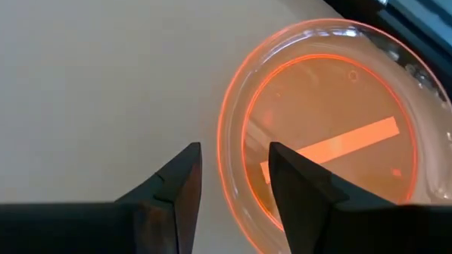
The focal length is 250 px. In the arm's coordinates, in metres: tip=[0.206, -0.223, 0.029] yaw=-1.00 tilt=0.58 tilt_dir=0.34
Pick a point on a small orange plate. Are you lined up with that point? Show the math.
Small orange plate: at (324, 145)
Where the gripper would land: (220, 162)
Gap right in the picture ≈ 0.066 m
Gap up in the picture ≈ 0.011 m
Picture right, in the arm's axes = (cos(yaw), sin(yaw)) = (cos(-1.00), sin(-1.00)) = (0.540, -0.841)
Picture up, in the arm's axes = (-sin(yaw), cos(yaw)) = (0.841, 0.540)
Move = gap right × picture right + gap up × picture up = 0.066 × (0.540, -0.841) + 0.011 × (0.841, 0.540) = (0.045, -0.050) m
Target = tip + move = (0.206, -0.223) + (0.045, -0.050) = (0.251, -0.273) m
Length of the move = √(0.045² + (-0.050)²) = 0.067 m
Lined up (within 0.02 m)? 0.067 ≥ 0.02, so no
